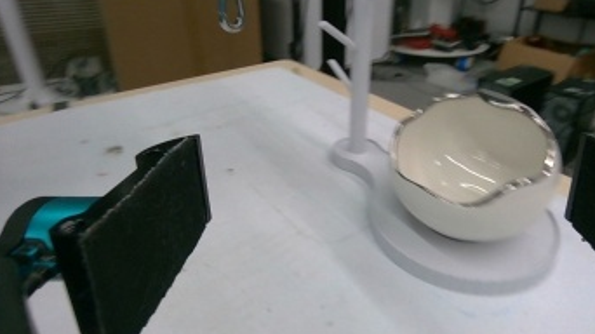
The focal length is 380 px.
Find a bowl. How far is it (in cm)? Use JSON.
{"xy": [475, 155], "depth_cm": 35.8}
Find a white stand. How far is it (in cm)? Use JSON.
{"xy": [501, 267], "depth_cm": 28.9}
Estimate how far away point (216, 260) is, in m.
0.306
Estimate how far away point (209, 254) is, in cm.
31.1
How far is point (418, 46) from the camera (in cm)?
314.9
